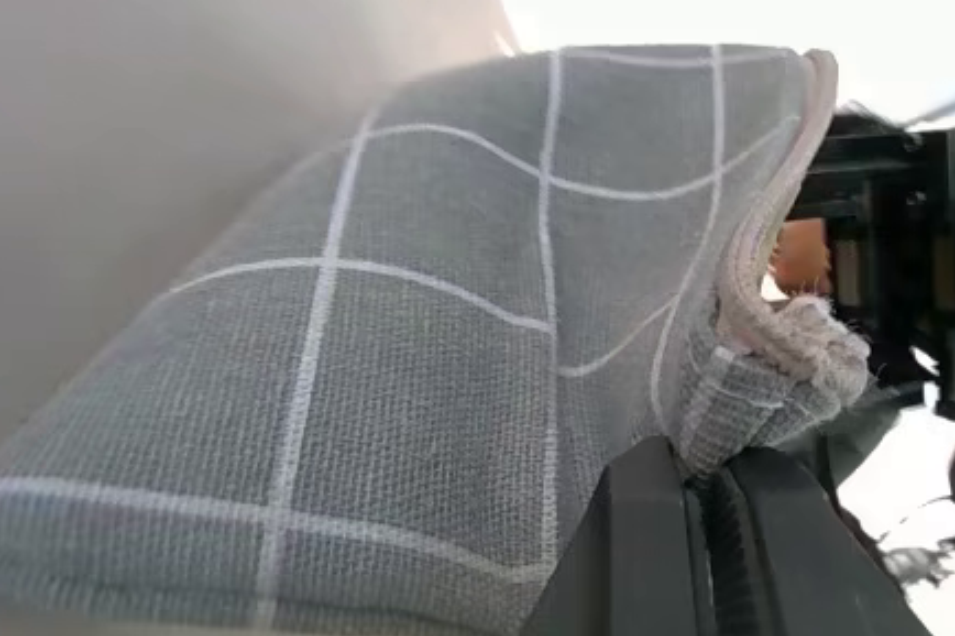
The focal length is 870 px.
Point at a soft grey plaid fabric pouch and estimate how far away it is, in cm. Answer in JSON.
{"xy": [353, 432], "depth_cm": 11.1}
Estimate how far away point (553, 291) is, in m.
0.14
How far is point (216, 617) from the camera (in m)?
0.10
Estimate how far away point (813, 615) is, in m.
0.07
